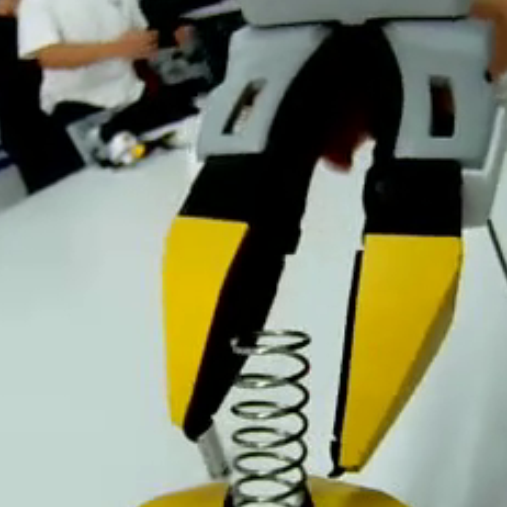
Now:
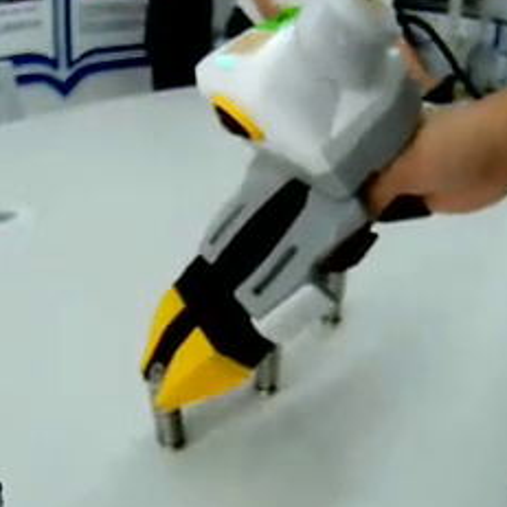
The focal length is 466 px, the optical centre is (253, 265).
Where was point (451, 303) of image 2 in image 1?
hidden
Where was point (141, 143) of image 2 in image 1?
[9, 281]
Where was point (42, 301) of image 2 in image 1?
out of view
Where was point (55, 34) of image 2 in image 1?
out of view
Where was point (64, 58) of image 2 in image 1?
out of view
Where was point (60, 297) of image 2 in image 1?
out of view
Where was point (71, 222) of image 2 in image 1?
out of view
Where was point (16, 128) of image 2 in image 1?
out of view
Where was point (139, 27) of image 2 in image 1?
out of view
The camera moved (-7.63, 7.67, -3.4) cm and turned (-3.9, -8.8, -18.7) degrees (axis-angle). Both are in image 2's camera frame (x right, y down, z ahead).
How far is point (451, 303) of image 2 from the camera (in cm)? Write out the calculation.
Same point in image 1: hidden, so can't triangulate
Estimated depth ≈ 38.2 cm
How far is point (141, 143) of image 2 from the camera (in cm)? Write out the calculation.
Same point in image 1: (9, 281)
Lens distortion: too large to triangulate
Estimated depth ≈ 77.5 cm
